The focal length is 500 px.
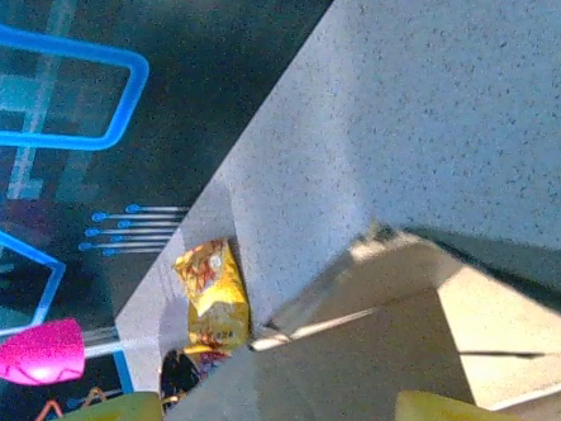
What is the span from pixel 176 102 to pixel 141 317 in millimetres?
466

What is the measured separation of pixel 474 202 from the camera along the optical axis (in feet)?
1.221

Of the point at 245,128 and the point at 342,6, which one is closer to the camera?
the point at 342,6

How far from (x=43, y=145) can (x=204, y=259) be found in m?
0.230

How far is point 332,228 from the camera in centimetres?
48.5

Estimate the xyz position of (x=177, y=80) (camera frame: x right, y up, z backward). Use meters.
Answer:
(-0.101, 0.127, -0.489)

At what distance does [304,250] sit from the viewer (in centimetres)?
51.7

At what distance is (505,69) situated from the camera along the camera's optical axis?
35.3 cm

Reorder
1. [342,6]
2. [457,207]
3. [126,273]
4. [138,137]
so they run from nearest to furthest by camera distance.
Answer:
[457,207]
[342,6]
[138,137]
[126,273]

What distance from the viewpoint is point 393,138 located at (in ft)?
1.405

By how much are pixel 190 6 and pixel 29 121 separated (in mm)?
186

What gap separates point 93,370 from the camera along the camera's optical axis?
937 millimetres

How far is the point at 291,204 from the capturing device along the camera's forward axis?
20.92 inches

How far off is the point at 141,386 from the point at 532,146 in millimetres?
753

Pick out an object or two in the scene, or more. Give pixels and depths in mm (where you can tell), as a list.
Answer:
- yellow snack packet (215, 291): 609 mm
- cardboard panel (332, 405)

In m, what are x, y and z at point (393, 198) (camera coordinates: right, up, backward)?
(0.097, 0.010, -0.429)

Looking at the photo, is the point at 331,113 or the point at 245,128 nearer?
the point at 331,113

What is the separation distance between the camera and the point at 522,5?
343 millimetres
